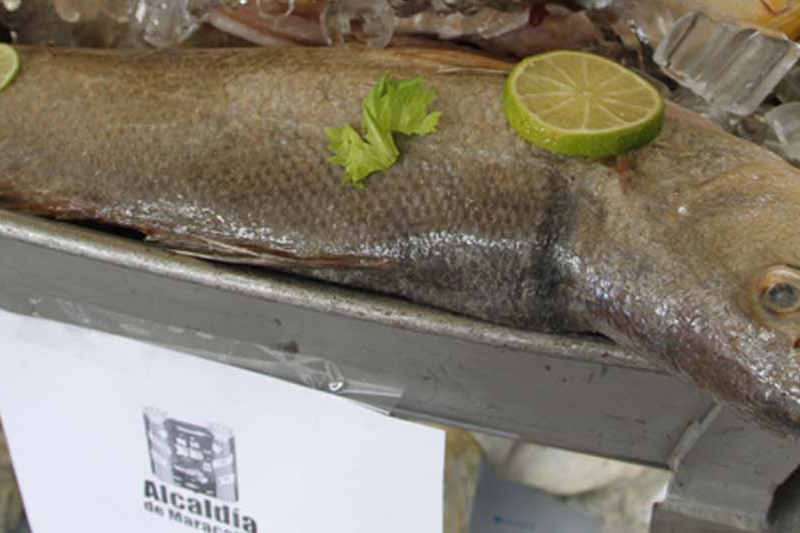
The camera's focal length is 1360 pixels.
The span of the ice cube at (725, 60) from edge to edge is 1.3in.
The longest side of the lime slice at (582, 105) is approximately 2.2in.
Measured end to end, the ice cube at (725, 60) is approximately 1.9in.
